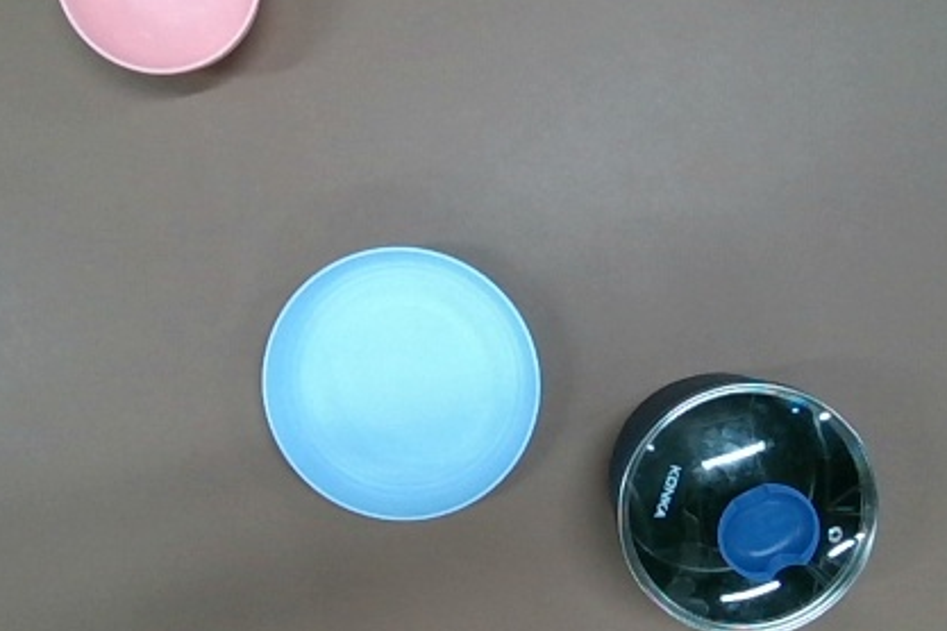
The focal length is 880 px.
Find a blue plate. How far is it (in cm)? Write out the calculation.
Position in the image: (400, 368)
Opposite edges: (264, 383), (539, 383)
Apparent size = 539 - 264 = 275 px
Real size ≈ 19.7 cm
Depth = focal length * real size / apparent size = 880 * 19.7 / 275 = 63.0 cm
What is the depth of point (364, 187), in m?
0.638
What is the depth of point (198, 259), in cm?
64.4
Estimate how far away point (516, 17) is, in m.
0.624
